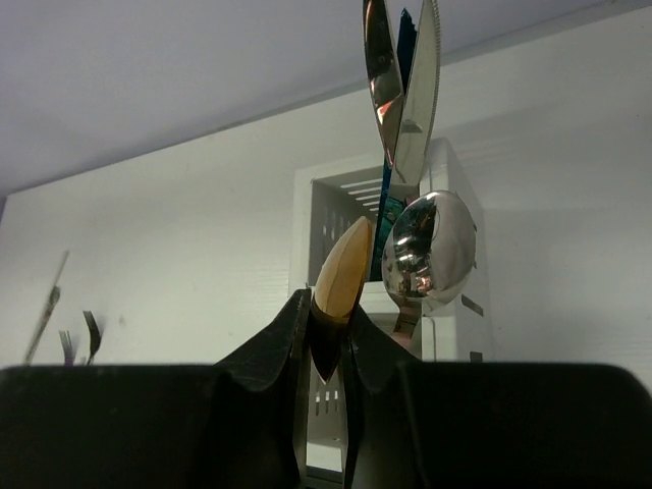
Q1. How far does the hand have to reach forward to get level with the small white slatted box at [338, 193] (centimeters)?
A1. approximately 13.7cm

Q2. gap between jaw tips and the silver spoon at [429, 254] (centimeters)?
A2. approximately 6.5cm

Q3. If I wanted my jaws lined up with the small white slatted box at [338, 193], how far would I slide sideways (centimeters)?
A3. right 1.1cm

